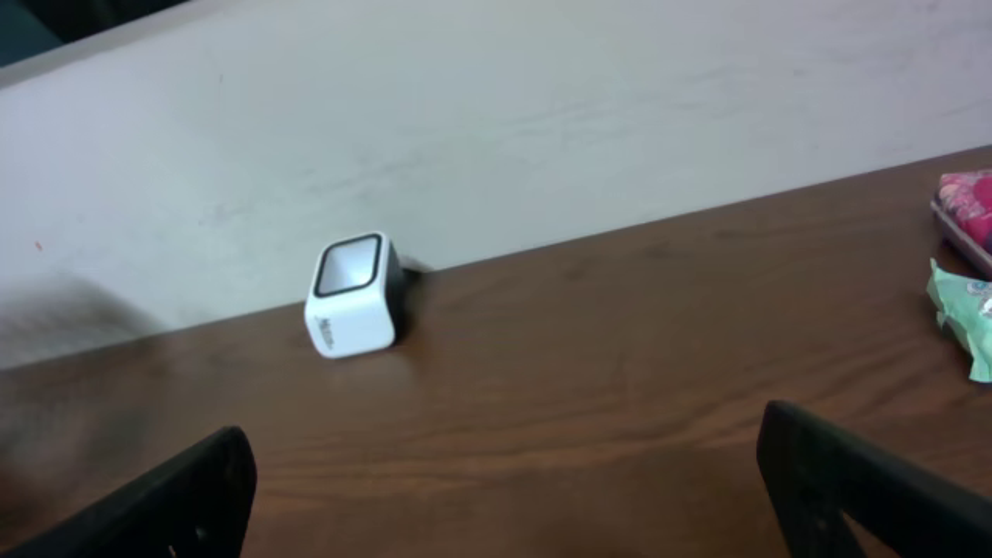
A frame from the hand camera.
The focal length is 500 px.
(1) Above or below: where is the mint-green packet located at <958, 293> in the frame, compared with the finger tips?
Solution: above
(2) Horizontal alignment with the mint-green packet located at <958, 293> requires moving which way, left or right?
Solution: right
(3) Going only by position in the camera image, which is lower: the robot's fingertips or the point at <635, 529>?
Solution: the point at <635, 529>
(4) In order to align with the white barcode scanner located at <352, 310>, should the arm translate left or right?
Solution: left
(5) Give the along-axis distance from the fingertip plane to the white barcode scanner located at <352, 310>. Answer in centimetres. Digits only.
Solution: 36.1
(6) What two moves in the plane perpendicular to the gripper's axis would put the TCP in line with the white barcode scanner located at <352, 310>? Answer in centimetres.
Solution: left by 13.8, down by 16.3
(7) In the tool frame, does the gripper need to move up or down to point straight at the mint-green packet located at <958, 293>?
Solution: down
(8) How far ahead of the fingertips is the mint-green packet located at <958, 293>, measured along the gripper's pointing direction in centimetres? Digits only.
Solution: 20.7
